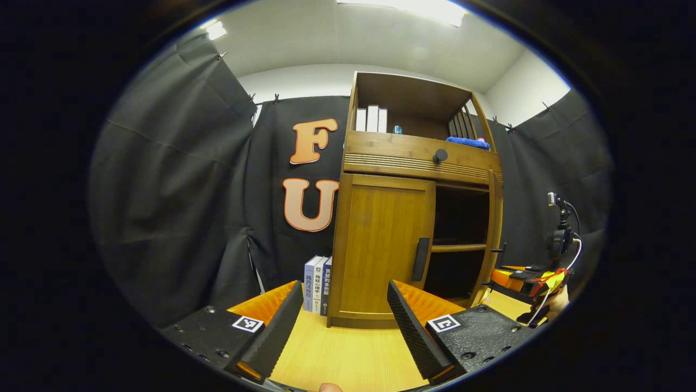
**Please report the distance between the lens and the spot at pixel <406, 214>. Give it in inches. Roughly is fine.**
18 in

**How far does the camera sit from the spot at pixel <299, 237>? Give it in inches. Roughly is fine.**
38 in

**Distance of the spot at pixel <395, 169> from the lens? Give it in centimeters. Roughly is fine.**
48 cm

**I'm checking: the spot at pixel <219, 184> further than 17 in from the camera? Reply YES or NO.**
YES

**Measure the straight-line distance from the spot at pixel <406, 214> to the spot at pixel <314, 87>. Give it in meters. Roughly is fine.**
1.41 m

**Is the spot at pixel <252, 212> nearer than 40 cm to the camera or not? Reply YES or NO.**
NO

